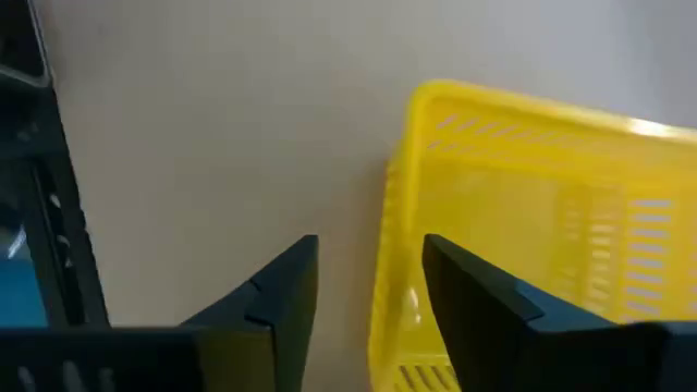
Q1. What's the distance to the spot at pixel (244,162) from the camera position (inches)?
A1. 5.7 inches

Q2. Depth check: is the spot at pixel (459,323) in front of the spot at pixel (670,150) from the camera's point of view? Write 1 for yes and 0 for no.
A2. 1

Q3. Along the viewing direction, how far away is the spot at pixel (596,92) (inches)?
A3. 6.9 inches

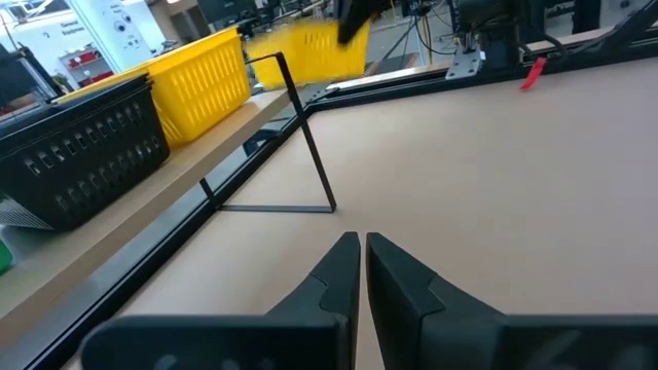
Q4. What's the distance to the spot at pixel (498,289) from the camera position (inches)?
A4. 9.7 inches

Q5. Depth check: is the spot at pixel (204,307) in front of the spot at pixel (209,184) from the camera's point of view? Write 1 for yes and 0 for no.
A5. 1

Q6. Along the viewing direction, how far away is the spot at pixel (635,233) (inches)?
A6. 9.7 inches

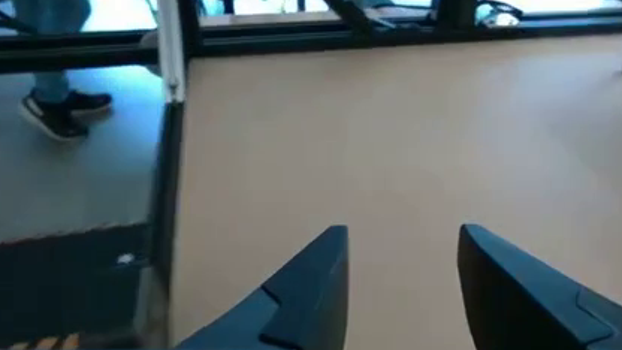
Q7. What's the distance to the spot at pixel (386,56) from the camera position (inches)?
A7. 24.3 inches

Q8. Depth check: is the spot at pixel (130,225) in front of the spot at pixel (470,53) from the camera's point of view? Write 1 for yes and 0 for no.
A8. 1

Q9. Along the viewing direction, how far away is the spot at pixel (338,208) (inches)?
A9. 14.4 inches

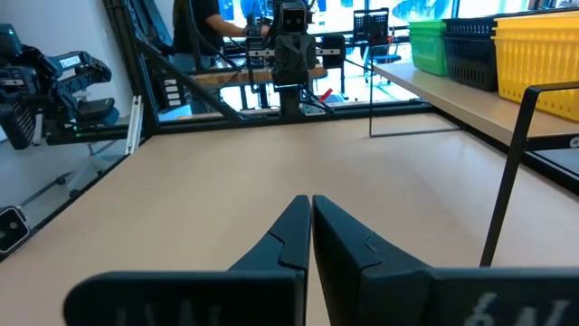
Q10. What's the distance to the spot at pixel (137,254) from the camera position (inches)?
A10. 14.0 inches

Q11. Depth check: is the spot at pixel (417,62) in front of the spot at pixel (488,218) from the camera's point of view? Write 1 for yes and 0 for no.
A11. 0

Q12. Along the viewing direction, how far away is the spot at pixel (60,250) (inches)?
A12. 14.6 inches

